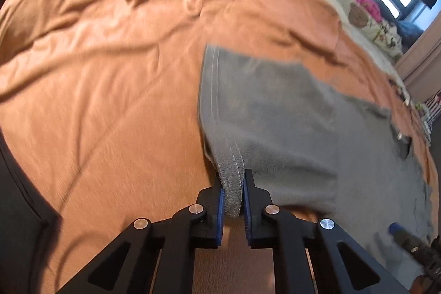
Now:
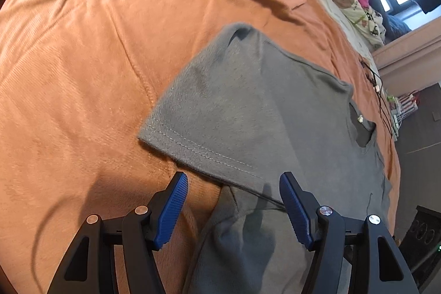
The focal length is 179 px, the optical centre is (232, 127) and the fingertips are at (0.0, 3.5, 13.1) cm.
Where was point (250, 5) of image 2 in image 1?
[311, 58]
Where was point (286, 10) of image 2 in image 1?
[335, 56]
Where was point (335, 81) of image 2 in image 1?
[379, 110]
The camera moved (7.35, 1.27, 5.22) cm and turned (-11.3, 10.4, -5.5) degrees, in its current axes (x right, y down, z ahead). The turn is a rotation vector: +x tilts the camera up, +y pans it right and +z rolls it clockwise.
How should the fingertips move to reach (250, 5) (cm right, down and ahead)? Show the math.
Same point in image 1: (311, 58)
Lens distortion: too large to triangulate
Estimated depth ≈ 21.0 cm
Right of the camera ≈ 2.6 cm
Down from the camera ≈ -17.1 cm
Offset = (right, down, depth) - fingertips = (2.6, -17.1, 21.0) - (0.0, 3.5, 13.1) = (2.6, -20.6, 7.9) cm
Would closing now pinch that exact spot? no
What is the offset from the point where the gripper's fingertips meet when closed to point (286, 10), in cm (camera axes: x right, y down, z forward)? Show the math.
Same point in image 1: (335, 56)
Lens distortion: too large to triangulate
Estimated depth ≈ 22.9 cm
Right of the camera ≈ 8.6 cm
Down from the camera ≈ -18.4 cm
Offset = (right, down, depth) - fingertips = (8.6, -18.4, 22.9) - (0.0, 3.5, 13.1) = (8.6, -21.9, 9.8) cm
Would closing now pinch that exact spot? no
